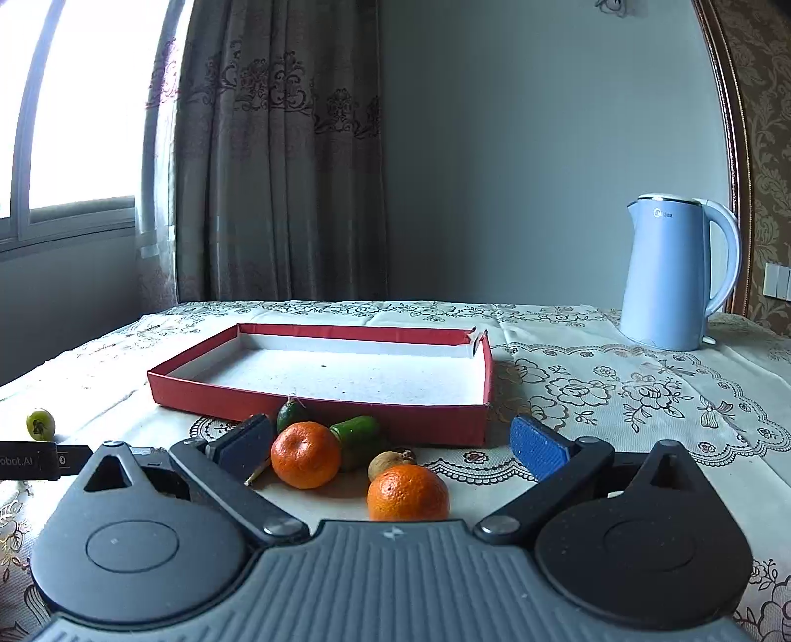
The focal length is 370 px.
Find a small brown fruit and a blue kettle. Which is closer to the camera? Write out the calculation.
Small brown fruit: at (388, 456), depth ~ 21.7 cm
Blue kettle: at (668, 304), depth ~ 42.4 cm
Depths: 21.7 < 42.4
Closer: small brown fruit
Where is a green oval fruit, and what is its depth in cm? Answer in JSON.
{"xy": [292, 411], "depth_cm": 24.9}
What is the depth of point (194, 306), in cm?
71.5
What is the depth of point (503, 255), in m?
1.163
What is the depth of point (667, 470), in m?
0.069
